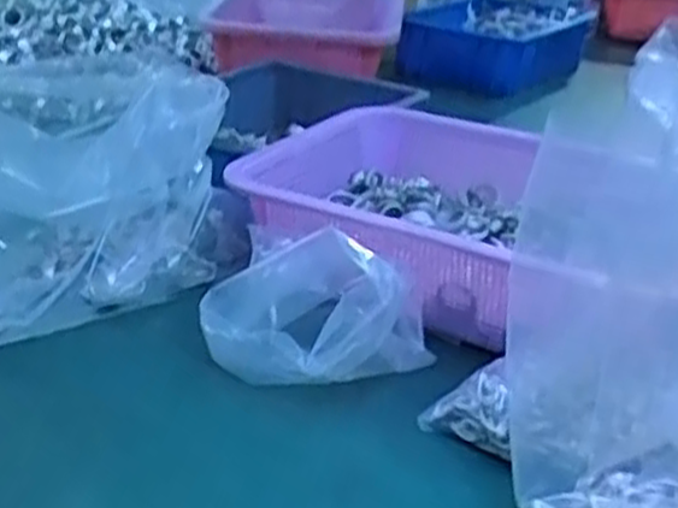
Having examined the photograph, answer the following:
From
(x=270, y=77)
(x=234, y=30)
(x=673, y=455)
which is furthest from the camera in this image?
(x=234, y=30)

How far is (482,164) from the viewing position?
2.452 feet

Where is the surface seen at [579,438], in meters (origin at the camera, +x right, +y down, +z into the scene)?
(0.116, 0.089, 0.450)

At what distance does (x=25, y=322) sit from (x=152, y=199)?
0.124 meters

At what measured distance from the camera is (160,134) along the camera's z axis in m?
0.606

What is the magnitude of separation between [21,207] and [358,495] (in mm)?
297

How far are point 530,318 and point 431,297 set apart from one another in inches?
3.99

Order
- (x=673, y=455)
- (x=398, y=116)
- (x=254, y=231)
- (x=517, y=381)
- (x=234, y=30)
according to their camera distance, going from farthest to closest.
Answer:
(x=234, y=30) → (x=398, y=116) → (x=254, y=231) → (x=517, y=381) → (x=673, y=455)

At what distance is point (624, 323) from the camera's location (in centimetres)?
46.6

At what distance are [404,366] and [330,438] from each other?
0.083 metres

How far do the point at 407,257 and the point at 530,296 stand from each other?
9.3 centimetres

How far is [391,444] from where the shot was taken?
490mm

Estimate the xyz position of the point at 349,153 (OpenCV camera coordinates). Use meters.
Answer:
(0.009, -0.082, 0.751)

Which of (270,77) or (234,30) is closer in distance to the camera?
(270,77)

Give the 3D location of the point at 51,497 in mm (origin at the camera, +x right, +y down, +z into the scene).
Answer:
(-135, 115, 427)

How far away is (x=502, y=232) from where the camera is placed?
66.3 centimetres

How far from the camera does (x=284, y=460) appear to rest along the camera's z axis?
18.29 inches

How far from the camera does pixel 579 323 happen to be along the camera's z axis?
1.546 feet

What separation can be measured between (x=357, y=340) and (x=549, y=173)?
0.986 ft

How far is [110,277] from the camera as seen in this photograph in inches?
23.24

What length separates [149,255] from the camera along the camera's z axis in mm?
632

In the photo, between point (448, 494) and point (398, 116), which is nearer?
point (448, 494)

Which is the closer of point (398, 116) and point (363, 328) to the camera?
point (363, 328)
